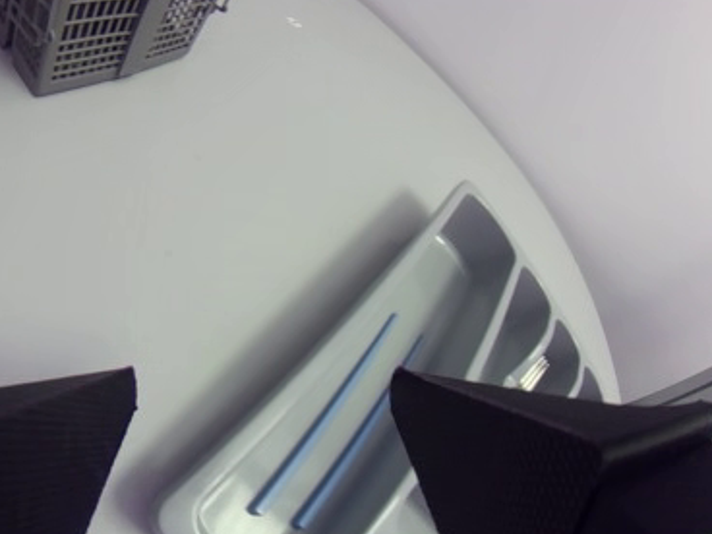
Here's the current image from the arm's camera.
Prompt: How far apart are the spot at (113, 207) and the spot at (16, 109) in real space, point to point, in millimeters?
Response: 99 millimeters

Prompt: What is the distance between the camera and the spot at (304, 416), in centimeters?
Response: 24 centimeters

